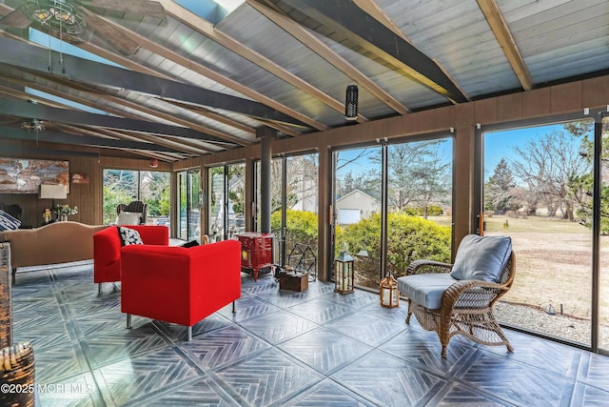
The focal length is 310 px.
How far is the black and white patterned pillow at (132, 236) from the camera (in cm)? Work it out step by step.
Opposite edges: (117, 227), (143, 244)
Physical size ≈ 45.4 cm
Size in the image = sqrt((143 - 117)^2 + (244 - 227)^2) = 31 px
Distance from the camera = focal length * physical size / size in the image = 310 * 45.4 / 31 = 454.0 cm
